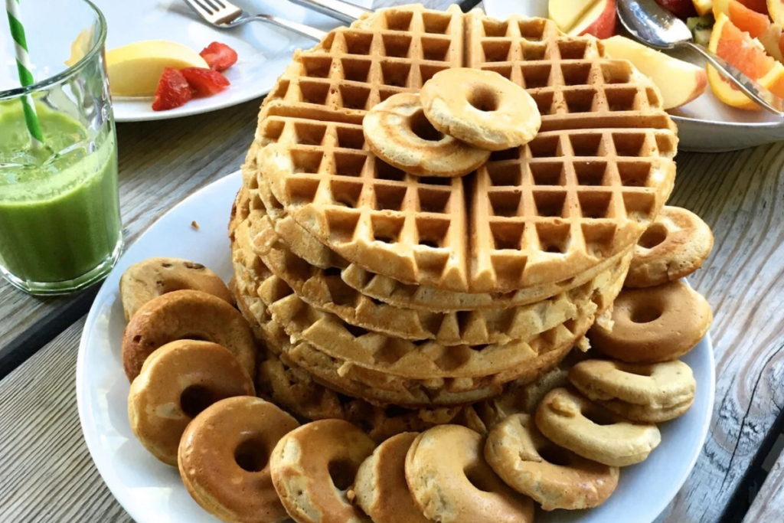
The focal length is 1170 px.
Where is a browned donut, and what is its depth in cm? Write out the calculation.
Position in the image: (185, 326)
Edges: (125, 331), (246, 325)
Size in the image = sqrt((246 - 125)^2 + (331 - 325)^2) = 121 px
Actual size: about 5.3 cm
Depth = focal length * actual size / size in the image = 1170 * 5.3 / 121 = 51.2 cm
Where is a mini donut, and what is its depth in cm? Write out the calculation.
Position in the image: (544, 474)
Edges: (488, 437), (609, 497)
Size in the image = sqrt((609 - 488)^2 + (497 - 437)^2) = 135 px
Actual size: about 5.4 cm
Depth = focal length * actual size / size in the image = 1170 * 5.4 / 135 = 46.8 cm
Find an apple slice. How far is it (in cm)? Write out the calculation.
Position in the image: (661, 70)
Edges: (607, 39), (701, 93)
Size in the image = sqrt((701 - 607)^2 + (93 - 39)^2) = 108 px
Actual size: about 6.2 cm
Depth = focal length * actual size / size in the image = 1170 * 6.2 / 108 = 67.2 cm
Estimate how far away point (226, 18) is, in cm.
77.3
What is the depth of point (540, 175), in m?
0.500
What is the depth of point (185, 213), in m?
0.584
